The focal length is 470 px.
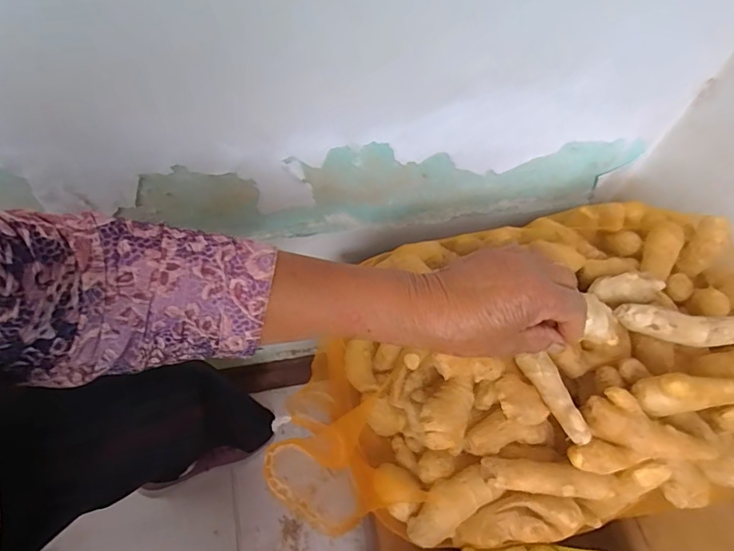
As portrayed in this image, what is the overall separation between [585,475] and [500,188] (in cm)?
33.4

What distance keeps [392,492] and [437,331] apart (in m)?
0.171

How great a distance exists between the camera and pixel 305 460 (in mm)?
826

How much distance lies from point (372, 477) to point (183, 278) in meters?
0.240

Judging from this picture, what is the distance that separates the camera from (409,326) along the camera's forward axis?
313mm

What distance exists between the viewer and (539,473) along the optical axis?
1.231ft

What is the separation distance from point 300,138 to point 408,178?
13.2cm

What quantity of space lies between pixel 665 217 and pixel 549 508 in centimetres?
33.0

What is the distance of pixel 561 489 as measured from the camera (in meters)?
0.371

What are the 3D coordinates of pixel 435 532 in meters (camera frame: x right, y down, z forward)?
(0.052, 0.201, 0.379)

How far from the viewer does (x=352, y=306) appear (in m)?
0.310

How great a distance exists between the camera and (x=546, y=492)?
371 mm

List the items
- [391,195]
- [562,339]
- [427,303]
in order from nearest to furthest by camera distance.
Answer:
1. [427,303]
2. [562,339]
3. [391,195]

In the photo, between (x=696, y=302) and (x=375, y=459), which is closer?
(x=375, y=459)

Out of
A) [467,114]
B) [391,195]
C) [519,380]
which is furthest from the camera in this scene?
[391,195]

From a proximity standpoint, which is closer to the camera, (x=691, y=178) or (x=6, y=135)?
(x=6, y=135)

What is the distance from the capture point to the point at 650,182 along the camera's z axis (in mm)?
635

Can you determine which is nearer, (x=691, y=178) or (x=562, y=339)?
(x=562, y=339)

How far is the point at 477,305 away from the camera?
312 millimetres

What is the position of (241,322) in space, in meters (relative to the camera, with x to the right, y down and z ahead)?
(-0.083, 0.031, 0.306)

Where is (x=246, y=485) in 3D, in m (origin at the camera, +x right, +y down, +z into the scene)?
(-0.210, 0.361, 0.802)

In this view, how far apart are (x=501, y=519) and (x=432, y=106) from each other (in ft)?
1.175

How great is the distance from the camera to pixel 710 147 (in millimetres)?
566
